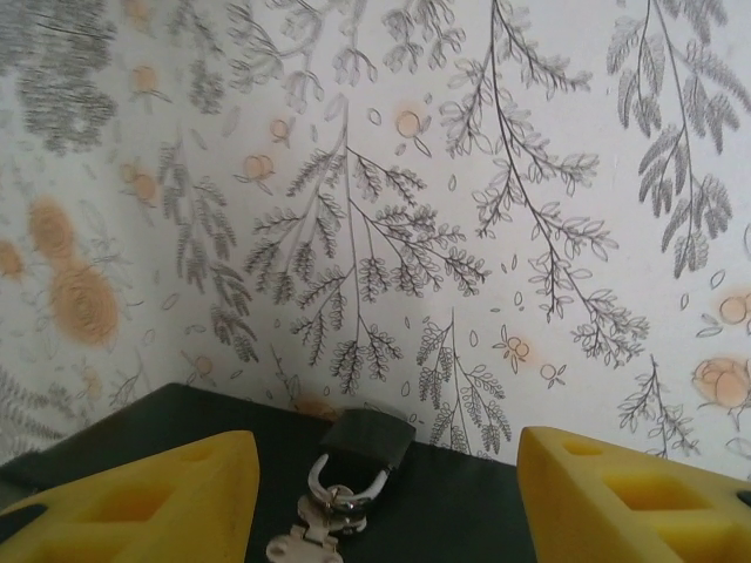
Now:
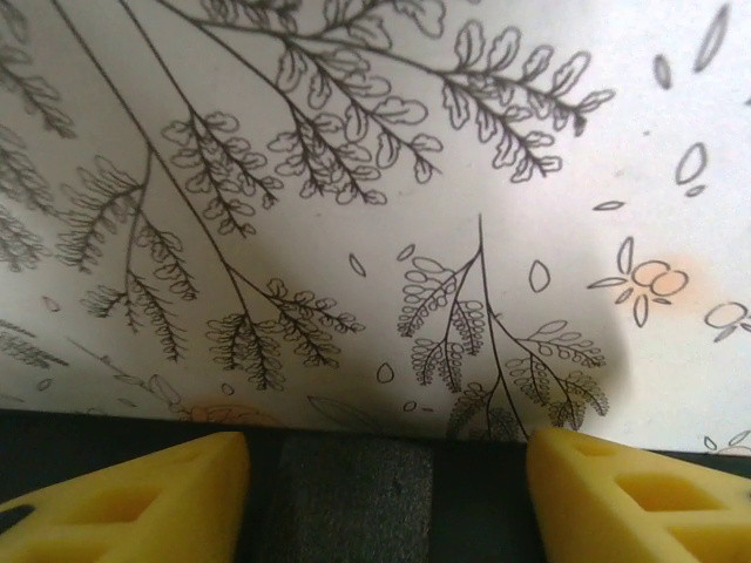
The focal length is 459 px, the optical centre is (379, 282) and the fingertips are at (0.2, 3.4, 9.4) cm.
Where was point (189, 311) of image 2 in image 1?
[333, 336]
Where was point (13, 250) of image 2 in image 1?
[282, 294]
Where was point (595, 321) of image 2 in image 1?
[497, 367]
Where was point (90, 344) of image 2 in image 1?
[278, 349]
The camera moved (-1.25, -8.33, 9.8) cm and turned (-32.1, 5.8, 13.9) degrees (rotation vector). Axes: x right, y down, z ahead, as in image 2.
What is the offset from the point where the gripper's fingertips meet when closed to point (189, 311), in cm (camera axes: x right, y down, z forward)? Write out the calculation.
In image 1: (333, 336)
Lens distortion: small
Without the rotation = (333, 336) rotated by (32.1, -5.8, -13.9) degrees = (260, 83)
Disparity in y = 83 − 311 = -228 px
Pixels from centre = 83 − 282 = -199 px
Depth = (focal length × move down − pixels from centre × move ahead) / disparity = (459 × (-8.33) − (-199) × 9.8) / (-228) = (-3823.47 − (-1950.2)) / (-228) = -1873.27 / (-228) = 8.2 cm
Right of the camera = (x − centre x) × depth / focal length = (189 − 379) × 8.2 / 459 = -3.4 cm
Down from the camera = (y − centre y) × depth / focal length = (311 − 282) × 8.2 / 459 = 0.5 cm
From the fingertips = (right, down, depth) − fingertips = (-3.4, 0.5, 8.2) − (0.2, 3.4, 9.4) = (-3.6, -2.9, -1.2) cm
Between the fingers? no
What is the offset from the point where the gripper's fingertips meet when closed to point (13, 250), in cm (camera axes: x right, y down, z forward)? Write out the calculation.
In image 1: (282, 294)
Lens distortion: small
Without the rotation = (282, 294) rotated by (32.1, -5.8, -13.9) degrees = (185, 46)
Disparity in y = 46 − 250 = -204 px
Pixels from centre = 46 − 282 = -236 px
Depth = (focal length × move down − pixels from centre × move ahead) / disparity = (459 × (-8.33) − (-236) × 9.8) / (-204) = (-3823.47 − (-2312.8)) / (-204) = -1510.67 / (-204) = 7.4 cm
Right of the camera = (x − centre x) × depth / focal length = (13 − 379) × 7.4 / 459 = -5.9 cm
Down from the camera = (y − centre y) × depth / focal length = (250 − 282) × 7.4 / 459 = -0.5 cm
From the fingertips = (right, down, depth) − fingertips = (-5.9, -0.5, 7.4) − (0.2, 3.4, 9.4) = (-6.1, -3.9, -2.0) cm
Between the fingers? no
